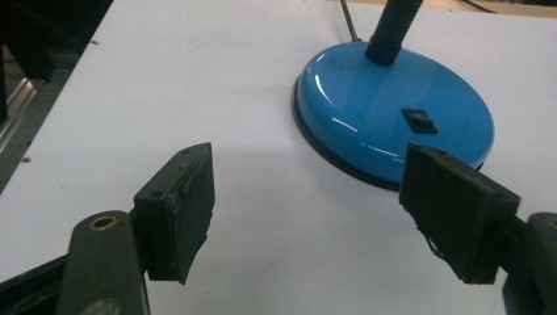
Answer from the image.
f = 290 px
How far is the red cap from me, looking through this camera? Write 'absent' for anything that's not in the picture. absent
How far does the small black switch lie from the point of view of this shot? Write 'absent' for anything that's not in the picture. 6.9 inches
